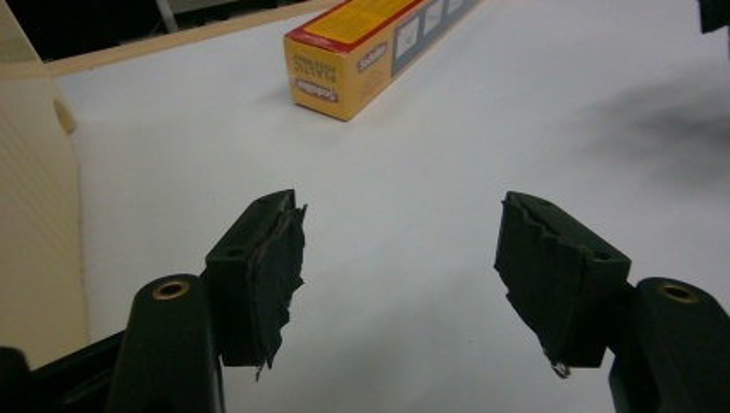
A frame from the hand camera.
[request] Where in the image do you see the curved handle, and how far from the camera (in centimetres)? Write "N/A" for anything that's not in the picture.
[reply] N/A
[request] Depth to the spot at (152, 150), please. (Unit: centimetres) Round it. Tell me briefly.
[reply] Somewhere near 27 cm.
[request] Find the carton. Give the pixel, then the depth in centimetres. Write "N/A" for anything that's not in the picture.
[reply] (345, 59), 25 cm
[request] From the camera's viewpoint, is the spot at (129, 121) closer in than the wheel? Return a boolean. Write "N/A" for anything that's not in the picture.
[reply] N/A
